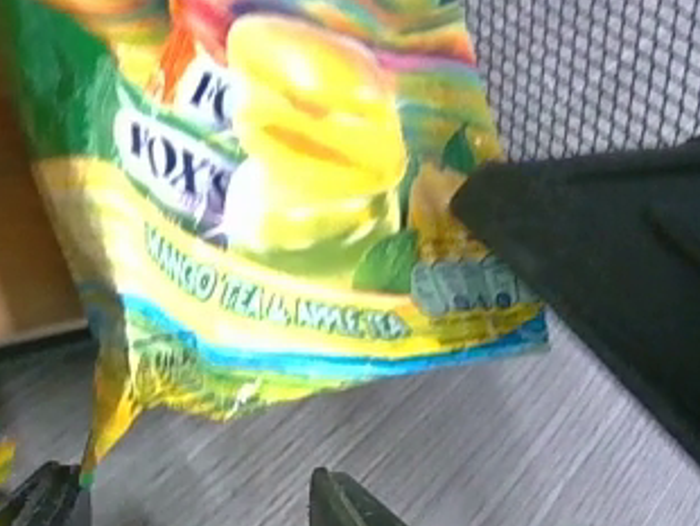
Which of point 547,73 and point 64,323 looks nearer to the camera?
point 64,323

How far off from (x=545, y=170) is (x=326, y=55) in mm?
45

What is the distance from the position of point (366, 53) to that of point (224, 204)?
5.3 centimetres

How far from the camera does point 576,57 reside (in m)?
0.232

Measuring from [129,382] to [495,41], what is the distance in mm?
159

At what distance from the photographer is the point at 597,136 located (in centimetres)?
23.0

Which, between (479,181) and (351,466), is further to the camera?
(351,466)

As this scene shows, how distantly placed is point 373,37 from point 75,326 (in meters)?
0.084

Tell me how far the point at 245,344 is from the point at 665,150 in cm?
7.9

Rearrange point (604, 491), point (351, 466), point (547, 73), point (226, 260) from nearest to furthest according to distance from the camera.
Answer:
1. point (226, 260)
2. point (351, 466)
3. point (547, 73)
4. point (604, 491)

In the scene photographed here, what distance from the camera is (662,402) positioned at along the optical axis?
15.7cm

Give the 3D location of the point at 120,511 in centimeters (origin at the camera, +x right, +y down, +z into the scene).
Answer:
(-4.3, 4.6, 15.9)

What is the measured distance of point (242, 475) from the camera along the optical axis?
0.181 metres

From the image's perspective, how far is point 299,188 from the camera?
16.1 centimetres

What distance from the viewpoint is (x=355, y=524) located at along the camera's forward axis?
111 millimetres

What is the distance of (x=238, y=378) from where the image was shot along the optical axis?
146 mm

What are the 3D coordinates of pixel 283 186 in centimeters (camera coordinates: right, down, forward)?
(-1.2, -1.3, 15.8)

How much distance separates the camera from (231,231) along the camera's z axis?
0.148 meters

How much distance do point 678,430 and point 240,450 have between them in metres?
0.083

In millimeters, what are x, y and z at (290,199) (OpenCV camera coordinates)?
(-11, -11, 159)

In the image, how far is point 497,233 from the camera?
177mm

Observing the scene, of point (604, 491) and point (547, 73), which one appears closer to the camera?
point (547, 73)

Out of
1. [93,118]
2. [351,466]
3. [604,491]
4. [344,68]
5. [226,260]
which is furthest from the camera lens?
[604,491]
